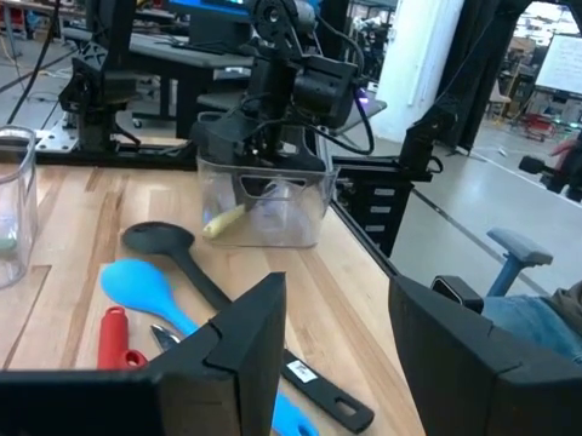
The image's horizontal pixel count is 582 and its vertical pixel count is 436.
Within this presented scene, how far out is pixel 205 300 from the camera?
0.383 metres

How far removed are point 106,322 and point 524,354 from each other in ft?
1.082

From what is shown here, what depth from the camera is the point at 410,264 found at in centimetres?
209.4

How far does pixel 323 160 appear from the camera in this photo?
19.92 inches

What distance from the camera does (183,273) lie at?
41.9 cm

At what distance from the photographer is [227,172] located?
43.8 centimetres

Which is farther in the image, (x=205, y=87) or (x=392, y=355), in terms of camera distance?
(x=205, y=87)

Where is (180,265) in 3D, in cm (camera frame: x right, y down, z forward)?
(-11.6, 5.0, 41.4)

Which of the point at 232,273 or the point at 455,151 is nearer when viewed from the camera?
the point at 232,273

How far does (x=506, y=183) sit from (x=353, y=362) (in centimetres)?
397.1

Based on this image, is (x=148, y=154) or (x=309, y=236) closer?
(x=309, y=236)

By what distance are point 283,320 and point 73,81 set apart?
61.6 centimetres

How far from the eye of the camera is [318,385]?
0.302 meters

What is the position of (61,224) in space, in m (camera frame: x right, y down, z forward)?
(-0.272, 0.008, 0.470)

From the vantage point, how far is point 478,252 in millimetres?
2332

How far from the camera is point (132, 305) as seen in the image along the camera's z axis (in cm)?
36.3

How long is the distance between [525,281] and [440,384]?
7.985 ft
